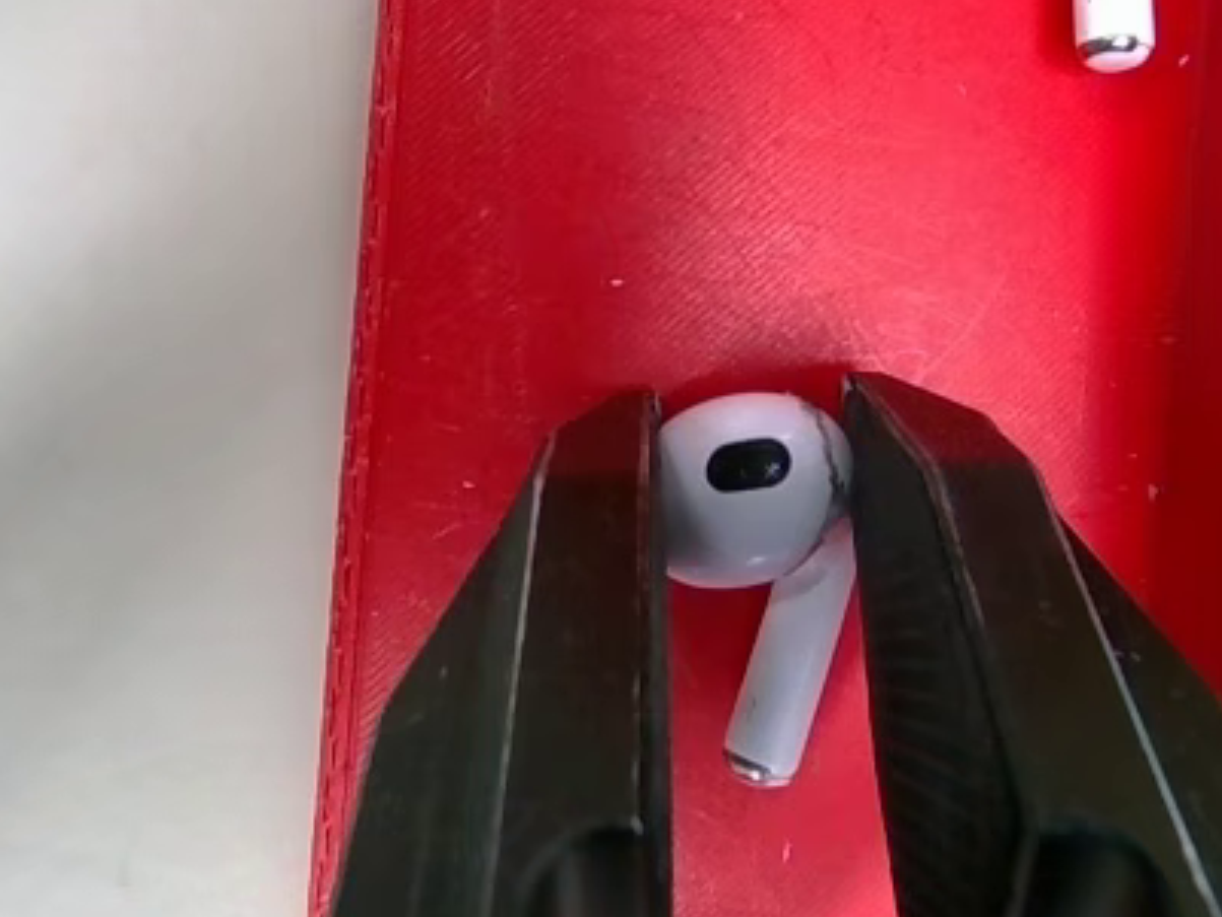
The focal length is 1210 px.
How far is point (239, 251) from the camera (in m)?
0.106
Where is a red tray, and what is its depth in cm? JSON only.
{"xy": [516, 22], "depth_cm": 10.6}
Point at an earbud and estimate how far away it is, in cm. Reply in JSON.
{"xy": [735, 488], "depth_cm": 9.4}
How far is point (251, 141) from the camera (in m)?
0.106
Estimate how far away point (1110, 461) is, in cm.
11.2
